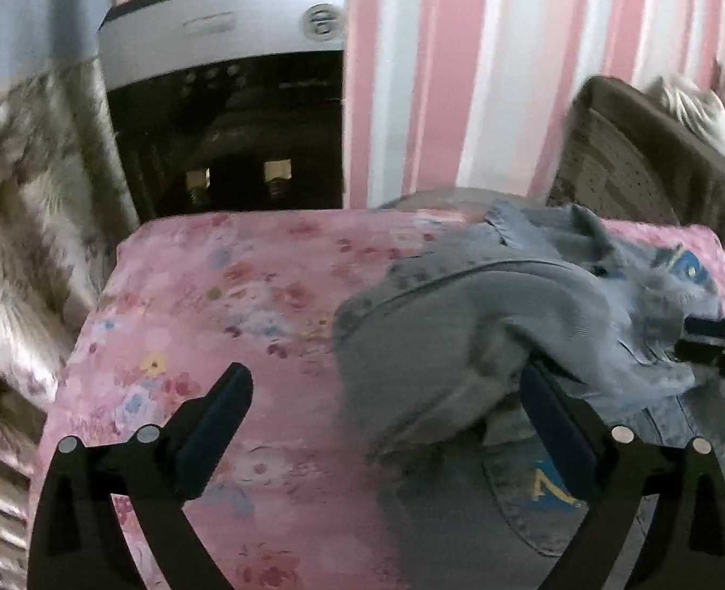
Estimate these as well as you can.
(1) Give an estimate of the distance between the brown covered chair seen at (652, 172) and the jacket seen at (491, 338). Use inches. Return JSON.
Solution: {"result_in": 27.6}
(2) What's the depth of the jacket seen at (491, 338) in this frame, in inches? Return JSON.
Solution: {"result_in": 5.4}
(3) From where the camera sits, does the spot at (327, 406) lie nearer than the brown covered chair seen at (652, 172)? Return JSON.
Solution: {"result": true}
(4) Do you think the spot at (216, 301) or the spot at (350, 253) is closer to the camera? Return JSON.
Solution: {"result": "spot at (216, 301)"}
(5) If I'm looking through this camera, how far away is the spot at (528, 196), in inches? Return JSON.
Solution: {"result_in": 34.6}
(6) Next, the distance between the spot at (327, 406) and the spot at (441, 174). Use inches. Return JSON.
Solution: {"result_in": 29.8}
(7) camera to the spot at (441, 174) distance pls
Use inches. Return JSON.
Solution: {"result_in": 32.0}
